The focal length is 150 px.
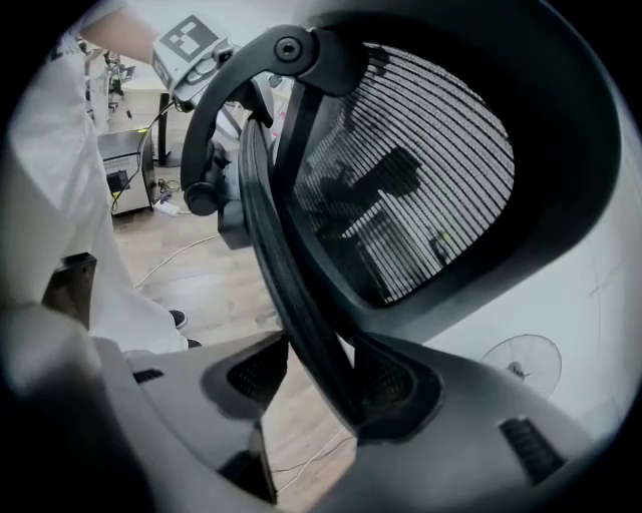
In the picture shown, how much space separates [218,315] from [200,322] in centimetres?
10.9

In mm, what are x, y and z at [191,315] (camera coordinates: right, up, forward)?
(-720, -330, 642)

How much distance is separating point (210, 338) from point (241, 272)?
0.445m

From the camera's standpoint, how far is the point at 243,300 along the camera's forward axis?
847 millimetres

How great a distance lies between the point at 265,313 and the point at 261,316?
0.032 metres

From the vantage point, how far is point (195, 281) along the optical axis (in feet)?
2.397

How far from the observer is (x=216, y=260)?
863 millimetres

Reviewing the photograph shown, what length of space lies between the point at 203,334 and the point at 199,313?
11.8 cm

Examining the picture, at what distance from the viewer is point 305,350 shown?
86 millimetres

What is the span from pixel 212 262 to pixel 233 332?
0.455 meters

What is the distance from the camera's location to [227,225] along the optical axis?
27.6 centimetres

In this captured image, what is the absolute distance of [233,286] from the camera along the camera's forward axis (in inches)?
33.52

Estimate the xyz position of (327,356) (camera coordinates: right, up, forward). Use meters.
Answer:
(0.003, -0.065, 0.086)

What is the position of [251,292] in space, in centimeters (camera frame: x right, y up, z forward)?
(-45.3, -23.6, 89.9)

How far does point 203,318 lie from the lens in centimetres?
67.3

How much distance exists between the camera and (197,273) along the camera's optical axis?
29.82 inches

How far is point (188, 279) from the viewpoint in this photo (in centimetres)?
71.2
